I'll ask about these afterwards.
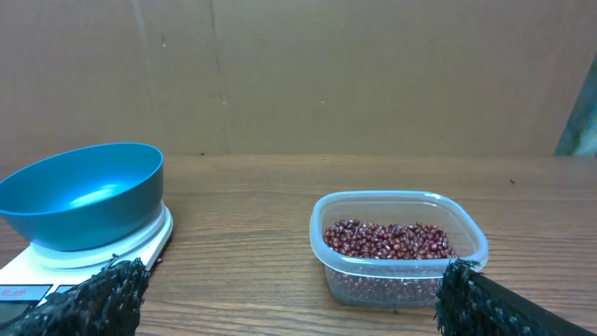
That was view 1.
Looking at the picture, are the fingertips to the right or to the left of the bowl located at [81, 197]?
right
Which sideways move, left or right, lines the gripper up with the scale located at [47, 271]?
left
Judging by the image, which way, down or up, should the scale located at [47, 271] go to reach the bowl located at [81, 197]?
up
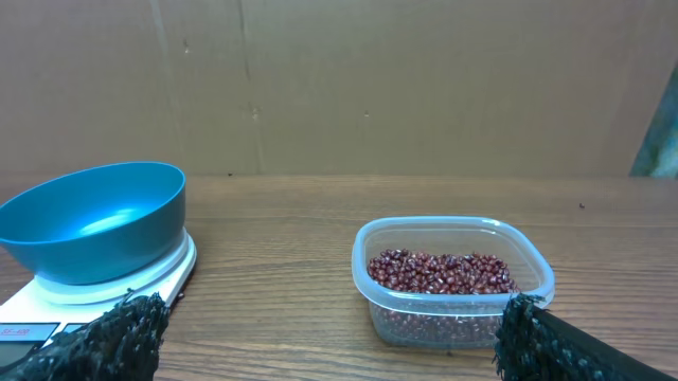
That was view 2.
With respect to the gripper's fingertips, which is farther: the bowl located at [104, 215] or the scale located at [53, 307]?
bowl
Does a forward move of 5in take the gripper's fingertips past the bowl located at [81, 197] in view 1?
No.
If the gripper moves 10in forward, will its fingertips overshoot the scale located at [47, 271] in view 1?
Yes.
